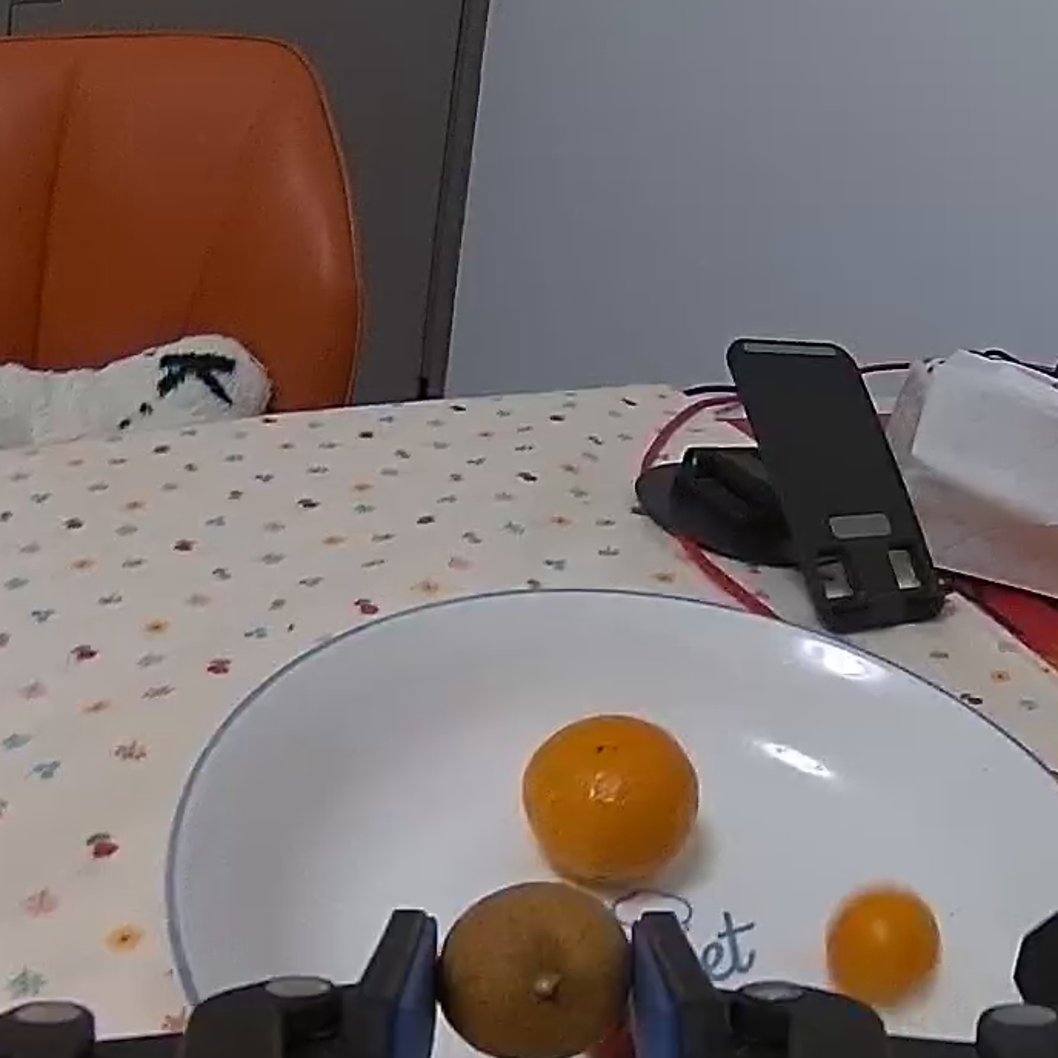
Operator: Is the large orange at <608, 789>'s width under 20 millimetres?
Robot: no
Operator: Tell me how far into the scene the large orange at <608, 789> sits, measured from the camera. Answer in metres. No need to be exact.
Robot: roughly 0.25 metres
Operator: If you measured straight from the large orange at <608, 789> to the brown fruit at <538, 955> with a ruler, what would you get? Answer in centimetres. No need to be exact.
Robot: roughly 11 centimetres
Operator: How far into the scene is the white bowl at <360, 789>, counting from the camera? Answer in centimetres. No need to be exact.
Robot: roughly 26 centimetres
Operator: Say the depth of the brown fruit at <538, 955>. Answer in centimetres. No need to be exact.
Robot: roughly 14 centimetres
